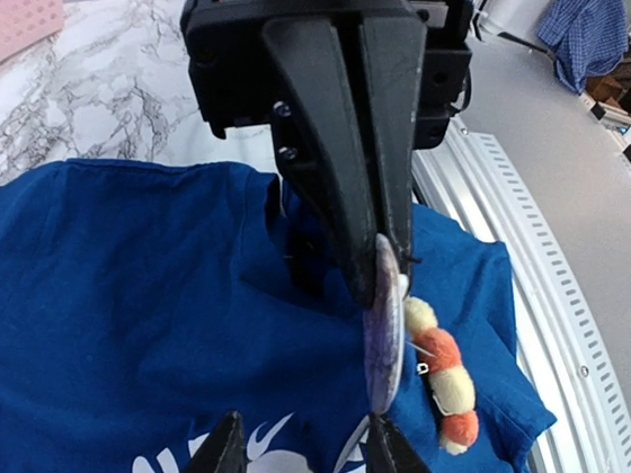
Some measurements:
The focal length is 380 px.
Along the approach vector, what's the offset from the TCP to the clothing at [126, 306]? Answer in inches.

3.9 in.

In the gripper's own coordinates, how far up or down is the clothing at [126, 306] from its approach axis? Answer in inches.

Down 1.4 in.

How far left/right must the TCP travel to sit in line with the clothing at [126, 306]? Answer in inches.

Left 4.0 in.

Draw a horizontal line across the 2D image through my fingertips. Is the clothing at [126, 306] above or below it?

Above.

